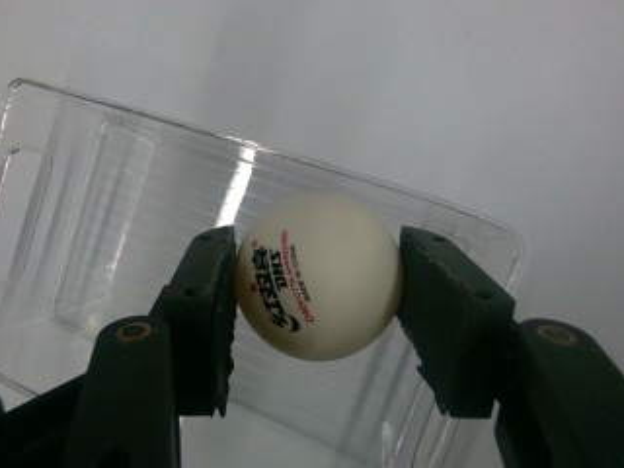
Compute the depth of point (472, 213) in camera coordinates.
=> Approx. 24.9 centimetres
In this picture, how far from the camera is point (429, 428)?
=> Approx. 26.1 centimetres
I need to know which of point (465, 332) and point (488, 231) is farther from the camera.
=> Point (488, 231)
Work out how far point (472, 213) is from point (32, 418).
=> Approx. 23.6 centimetres
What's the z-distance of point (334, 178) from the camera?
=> Approx. 26.5 centimetres
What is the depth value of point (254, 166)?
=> Approx. 27.2 centimetres
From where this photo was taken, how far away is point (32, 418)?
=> Approx. 5.7 centimetres
